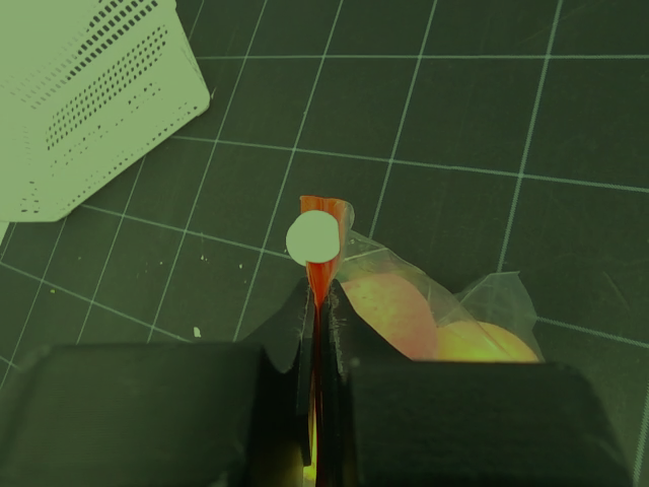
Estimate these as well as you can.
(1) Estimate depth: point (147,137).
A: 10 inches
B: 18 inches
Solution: B
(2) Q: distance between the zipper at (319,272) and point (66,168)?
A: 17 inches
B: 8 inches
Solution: A
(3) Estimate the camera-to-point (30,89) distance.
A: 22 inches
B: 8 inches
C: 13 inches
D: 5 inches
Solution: A
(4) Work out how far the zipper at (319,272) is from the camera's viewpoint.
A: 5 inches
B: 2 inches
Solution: A
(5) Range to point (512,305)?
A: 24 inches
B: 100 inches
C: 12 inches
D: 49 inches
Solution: C
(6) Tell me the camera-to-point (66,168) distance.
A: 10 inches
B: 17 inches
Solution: B
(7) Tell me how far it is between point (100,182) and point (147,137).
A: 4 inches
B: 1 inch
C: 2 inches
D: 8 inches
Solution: A
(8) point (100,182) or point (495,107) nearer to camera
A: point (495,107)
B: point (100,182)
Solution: A
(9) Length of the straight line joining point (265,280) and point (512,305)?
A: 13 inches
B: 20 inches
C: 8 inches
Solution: C
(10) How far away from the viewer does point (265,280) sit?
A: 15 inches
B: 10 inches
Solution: A
